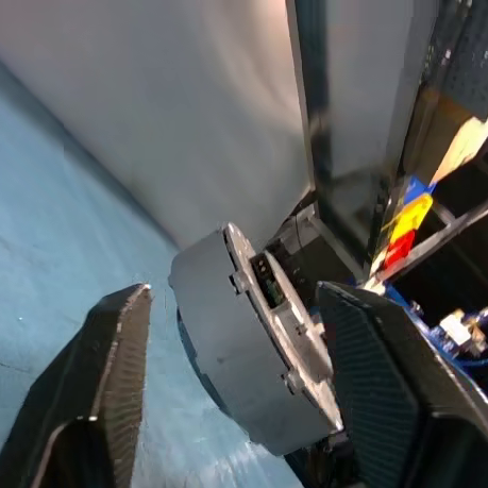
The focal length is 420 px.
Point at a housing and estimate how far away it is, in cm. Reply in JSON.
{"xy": [248, 340], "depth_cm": 11.9}
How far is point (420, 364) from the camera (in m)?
0.067
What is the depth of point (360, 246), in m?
1.189
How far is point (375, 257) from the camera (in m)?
1.118
